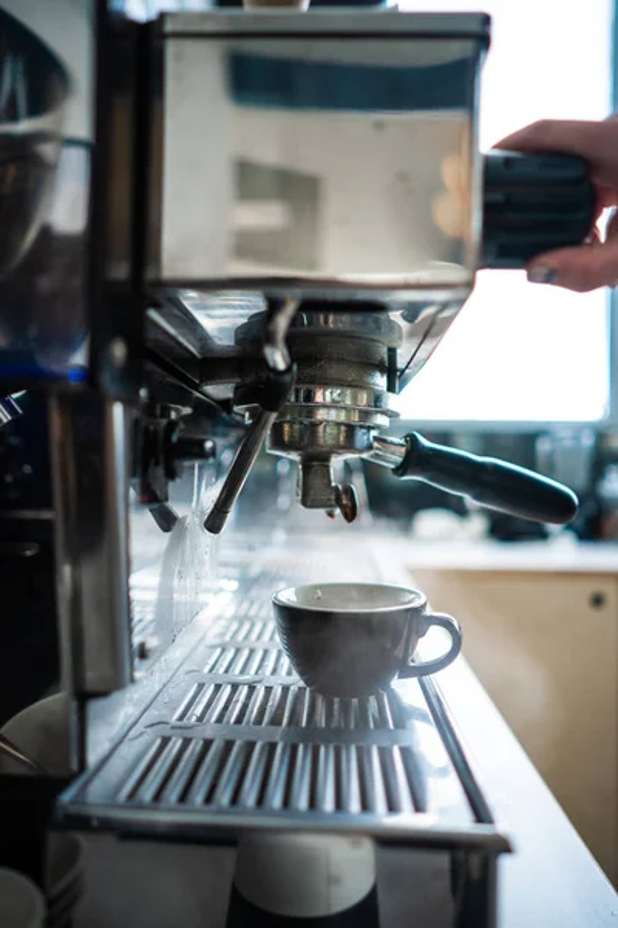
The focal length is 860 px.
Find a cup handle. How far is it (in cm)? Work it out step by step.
Position in the image: (436, 661)
Edge pixels: (416, 676), (455, 619)
Apparent span = √((455 − 416)² + (676 − 619)²) = 69 px
Physical span ≈ 3.8 cm
Depth = focal length × physical span ÷ apparent span = 860 × 3.8 ÷ 69 = 47.4 cm
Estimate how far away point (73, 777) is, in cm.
38.9
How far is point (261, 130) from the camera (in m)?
0.363
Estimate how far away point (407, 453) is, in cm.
48.1
